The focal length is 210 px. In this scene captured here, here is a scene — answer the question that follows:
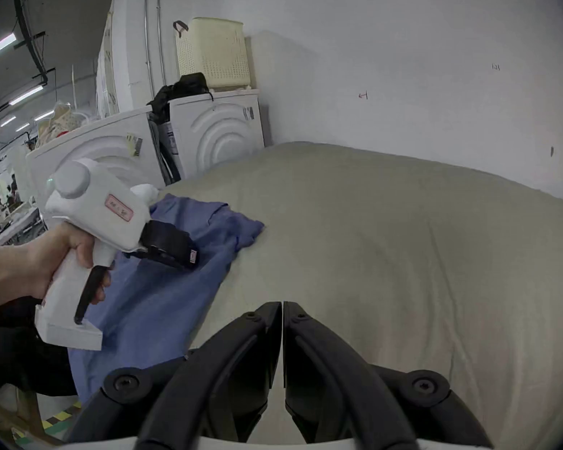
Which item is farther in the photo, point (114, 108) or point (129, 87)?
point (114, 108)

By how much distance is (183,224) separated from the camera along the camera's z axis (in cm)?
40.7

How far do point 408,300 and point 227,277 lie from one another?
0.772ft

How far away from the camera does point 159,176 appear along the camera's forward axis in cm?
76.3

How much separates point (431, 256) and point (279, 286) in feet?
0.744

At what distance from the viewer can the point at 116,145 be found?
57.7 centimetres

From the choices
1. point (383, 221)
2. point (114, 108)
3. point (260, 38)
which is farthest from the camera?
point (114, 108)

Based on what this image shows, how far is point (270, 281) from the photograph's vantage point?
0.261m

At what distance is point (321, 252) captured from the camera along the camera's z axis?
29.8 centimetres

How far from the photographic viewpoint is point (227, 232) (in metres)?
0.343

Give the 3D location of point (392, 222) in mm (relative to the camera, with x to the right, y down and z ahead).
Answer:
(203, -3, 340)

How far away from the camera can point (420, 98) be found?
63.2 cm

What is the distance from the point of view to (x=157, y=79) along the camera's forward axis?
1189 mm

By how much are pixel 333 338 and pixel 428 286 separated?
219 mm

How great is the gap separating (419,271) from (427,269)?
0.015 metres

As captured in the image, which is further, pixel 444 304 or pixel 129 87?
pixel 129 87

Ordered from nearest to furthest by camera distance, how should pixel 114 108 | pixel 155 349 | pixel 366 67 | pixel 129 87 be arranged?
1. pixel 155 349
2. pixel 366 67
3. pixel 129 87
4. pixel 114 108

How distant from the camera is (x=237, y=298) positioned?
0.795 feet

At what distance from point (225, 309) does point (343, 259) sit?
0.170 m

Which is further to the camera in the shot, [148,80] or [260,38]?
[148,80]

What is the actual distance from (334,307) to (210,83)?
1153 mm

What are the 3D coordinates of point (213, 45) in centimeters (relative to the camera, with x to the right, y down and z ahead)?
(-37.6, -98.0, 79.1)

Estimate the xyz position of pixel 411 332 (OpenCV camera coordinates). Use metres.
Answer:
(0.135, 0.114, 0.168)
